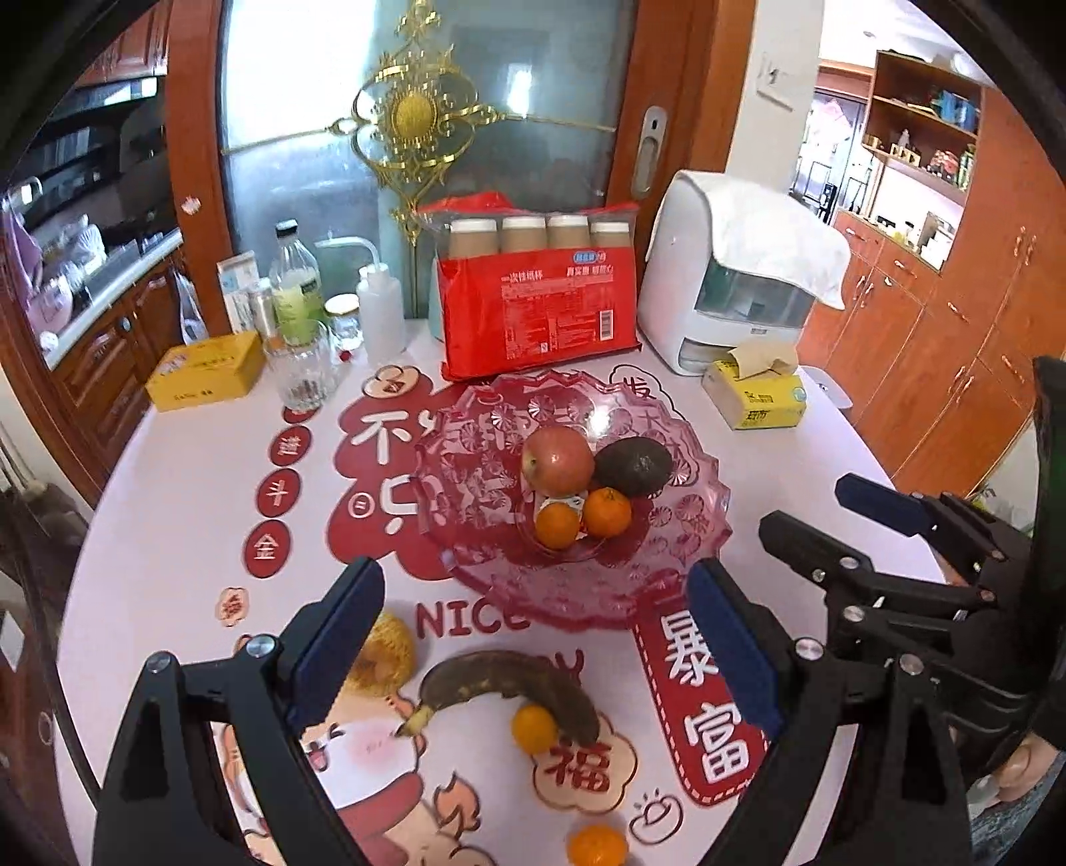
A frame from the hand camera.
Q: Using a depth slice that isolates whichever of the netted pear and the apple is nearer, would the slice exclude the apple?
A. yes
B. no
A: A
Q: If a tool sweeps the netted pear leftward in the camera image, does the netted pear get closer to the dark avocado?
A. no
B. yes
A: A
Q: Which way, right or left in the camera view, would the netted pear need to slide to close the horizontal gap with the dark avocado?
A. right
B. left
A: A
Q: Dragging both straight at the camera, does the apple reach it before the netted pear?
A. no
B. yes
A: A
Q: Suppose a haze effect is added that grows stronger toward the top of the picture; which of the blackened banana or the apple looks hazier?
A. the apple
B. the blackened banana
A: A
